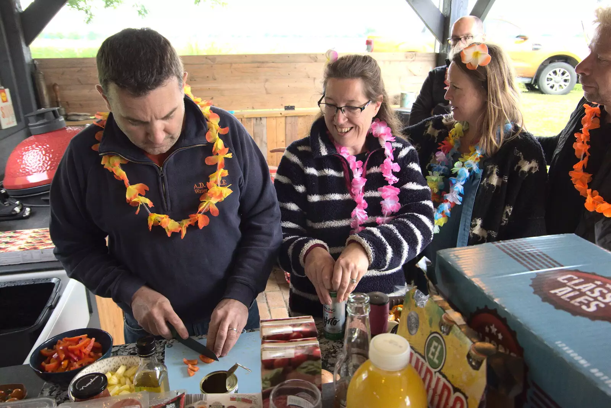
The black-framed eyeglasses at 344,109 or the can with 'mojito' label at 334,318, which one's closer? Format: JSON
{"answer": "can with 'mojito' label"}
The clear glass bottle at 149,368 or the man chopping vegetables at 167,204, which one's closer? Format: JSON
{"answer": "clear glass bottle"}
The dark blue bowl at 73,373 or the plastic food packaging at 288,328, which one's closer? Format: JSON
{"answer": "plastic food packaging"}
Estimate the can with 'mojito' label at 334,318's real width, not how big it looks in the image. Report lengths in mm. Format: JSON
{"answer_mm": 53}
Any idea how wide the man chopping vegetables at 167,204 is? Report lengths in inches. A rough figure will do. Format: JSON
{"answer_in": 23}
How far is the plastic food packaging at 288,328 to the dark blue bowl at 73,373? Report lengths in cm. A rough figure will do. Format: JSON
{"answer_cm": 53}
